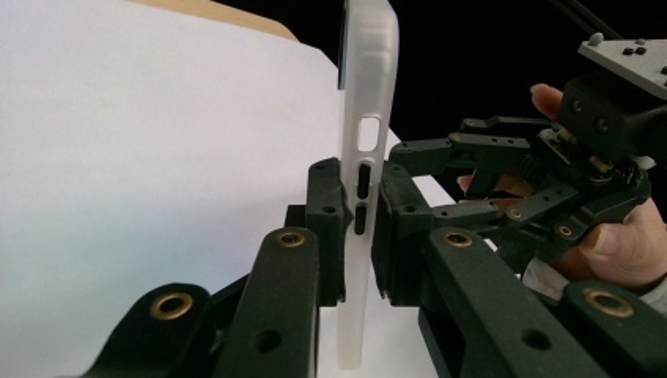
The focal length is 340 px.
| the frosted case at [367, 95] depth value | 3.2in |
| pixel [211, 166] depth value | 10.6in |
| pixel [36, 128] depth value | 7.9in |
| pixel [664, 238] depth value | 7.9in |
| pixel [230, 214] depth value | 9.8in |
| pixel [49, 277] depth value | 6.3in |
